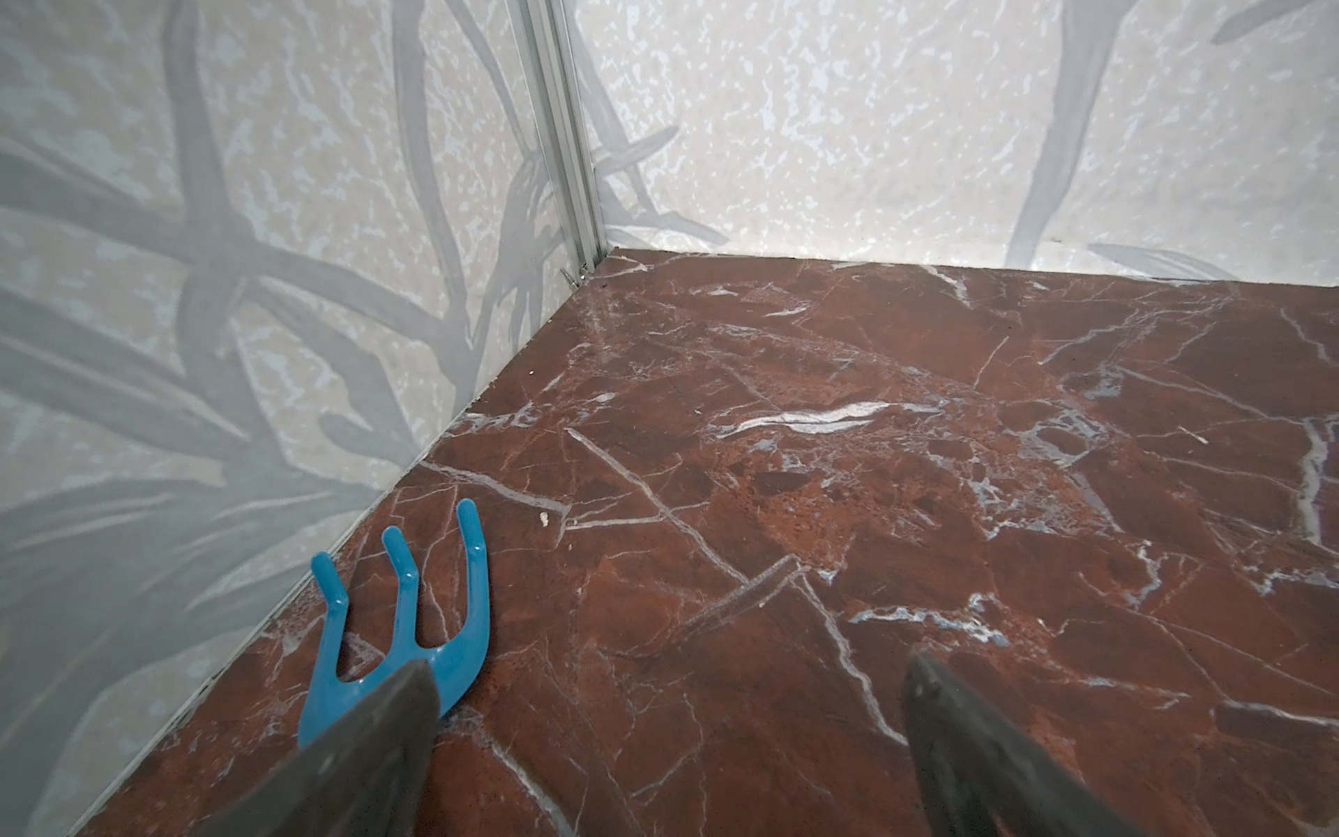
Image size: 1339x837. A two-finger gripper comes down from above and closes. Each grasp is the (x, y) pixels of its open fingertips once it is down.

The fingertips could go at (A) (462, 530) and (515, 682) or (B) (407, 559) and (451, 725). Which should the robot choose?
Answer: A

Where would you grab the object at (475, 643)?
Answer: [[445, 729], [489, 520]]

